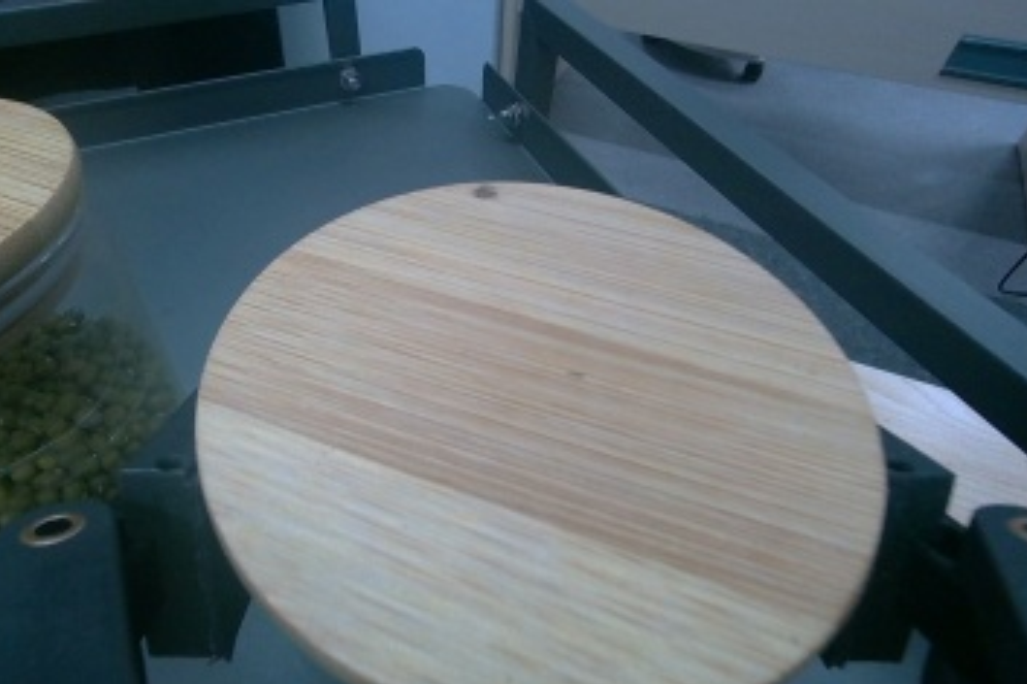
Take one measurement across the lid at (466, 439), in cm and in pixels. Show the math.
True size ≈ 7.7 cm
Edge pixels: (196, 439), (877, 439)
Apparent size = 877 − 196 = 681 px
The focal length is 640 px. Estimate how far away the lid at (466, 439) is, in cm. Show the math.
Depth = focal length × true size / apparent size = 640 × 7.7 / 681 = 7.2 cm
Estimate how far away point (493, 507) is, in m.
0.07
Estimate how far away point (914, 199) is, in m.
1.45
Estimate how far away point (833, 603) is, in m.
0.06
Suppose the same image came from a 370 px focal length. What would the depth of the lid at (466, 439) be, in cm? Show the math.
Depth = focal length × true size / apparent size = 370 × 7.7 / 681 = 4.2 cm
